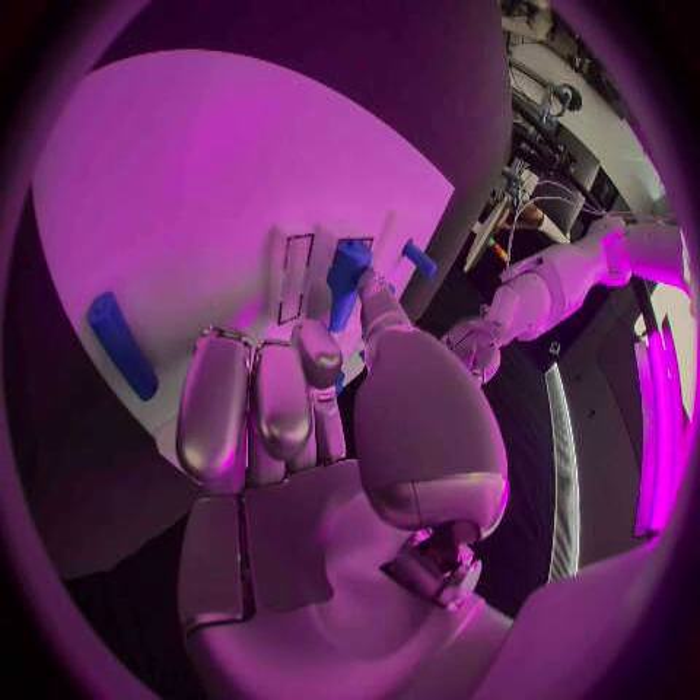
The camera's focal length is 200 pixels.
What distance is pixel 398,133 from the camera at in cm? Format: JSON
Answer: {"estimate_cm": 11}
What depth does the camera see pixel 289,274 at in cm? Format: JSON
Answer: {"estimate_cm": 11}
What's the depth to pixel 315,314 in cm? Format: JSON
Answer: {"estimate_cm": 16}
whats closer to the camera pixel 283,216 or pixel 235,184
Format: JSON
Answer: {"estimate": "pixel 235,184"}
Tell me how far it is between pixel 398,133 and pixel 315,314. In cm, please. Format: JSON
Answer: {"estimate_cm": 13}
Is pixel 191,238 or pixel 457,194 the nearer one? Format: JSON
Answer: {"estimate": "pixel 191,238"}
